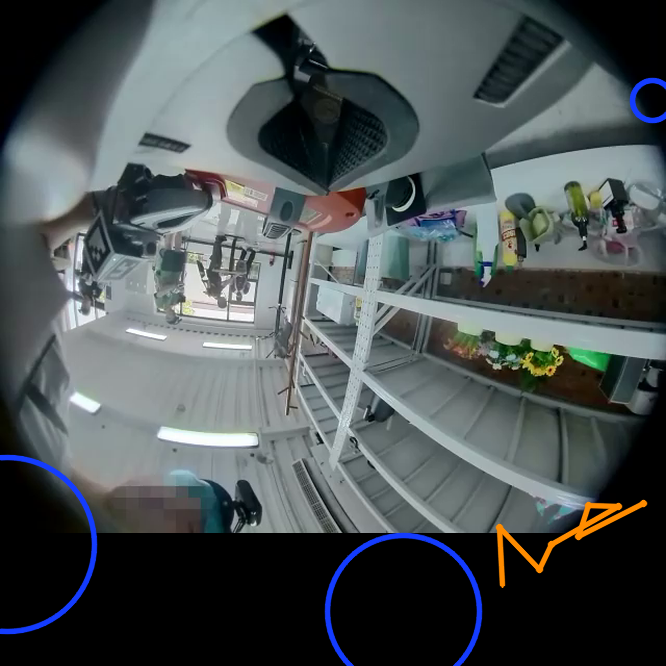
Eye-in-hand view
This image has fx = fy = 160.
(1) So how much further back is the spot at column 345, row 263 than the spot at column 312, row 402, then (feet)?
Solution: 2.8
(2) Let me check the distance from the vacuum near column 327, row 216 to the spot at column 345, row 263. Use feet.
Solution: 6.5
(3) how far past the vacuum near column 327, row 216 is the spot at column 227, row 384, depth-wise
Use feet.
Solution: 6.9
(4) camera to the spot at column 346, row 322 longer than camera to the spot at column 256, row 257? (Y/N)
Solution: N
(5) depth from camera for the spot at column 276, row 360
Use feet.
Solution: 10.9
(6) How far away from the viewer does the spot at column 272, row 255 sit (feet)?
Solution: 16.5
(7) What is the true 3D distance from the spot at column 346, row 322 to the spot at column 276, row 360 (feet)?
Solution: 10.3
